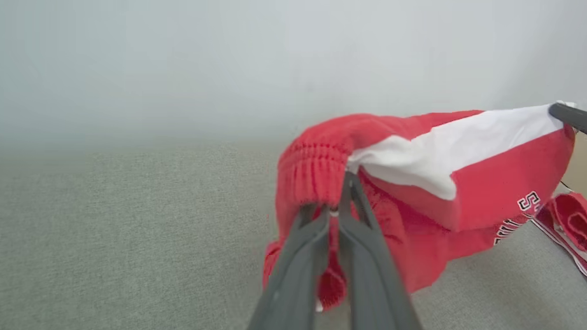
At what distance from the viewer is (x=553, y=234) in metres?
0.366

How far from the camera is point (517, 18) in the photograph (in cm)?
58.3

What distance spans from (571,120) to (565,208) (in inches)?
8.85

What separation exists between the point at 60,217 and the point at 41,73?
0.223 meters

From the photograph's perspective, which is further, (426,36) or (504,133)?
(426,36)

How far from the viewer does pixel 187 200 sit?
0.295 meters

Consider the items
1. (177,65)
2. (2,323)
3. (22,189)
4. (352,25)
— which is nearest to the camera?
(2,323)

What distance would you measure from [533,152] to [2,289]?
381 mm

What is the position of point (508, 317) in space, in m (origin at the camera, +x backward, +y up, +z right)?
(-0.272, -0.146, 0.202)

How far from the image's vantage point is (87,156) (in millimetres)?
323

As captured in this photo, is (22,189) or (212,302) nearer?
(212,302)

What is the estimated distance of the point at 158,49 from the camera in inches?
15.96

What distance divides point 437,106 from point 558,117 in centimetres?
49.6

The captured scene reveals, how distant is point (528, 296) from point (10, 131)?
0.638m

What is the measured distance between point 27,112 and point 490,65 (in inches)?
33.27

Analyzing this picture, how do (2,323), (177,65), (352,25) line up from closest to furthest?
(2,323)
(177,65)
(352,25)

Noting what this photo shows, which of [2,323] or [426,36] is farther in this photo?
[426,36]

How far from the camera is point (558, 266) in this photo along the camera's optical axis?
0.337 m

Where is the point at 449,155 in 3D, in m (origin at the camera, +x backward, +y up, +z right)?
(-0.195, 0.006, 0.103)

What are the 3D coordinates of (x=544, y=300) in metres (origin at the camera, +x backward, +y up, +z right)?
(-0.297, -0.144, 0.263)

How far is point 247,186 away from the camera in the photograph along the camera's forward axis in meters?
0.324

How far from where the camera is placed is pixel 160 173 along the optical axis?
318 mm

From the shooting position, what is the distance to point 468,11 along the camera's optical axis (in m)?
0.531
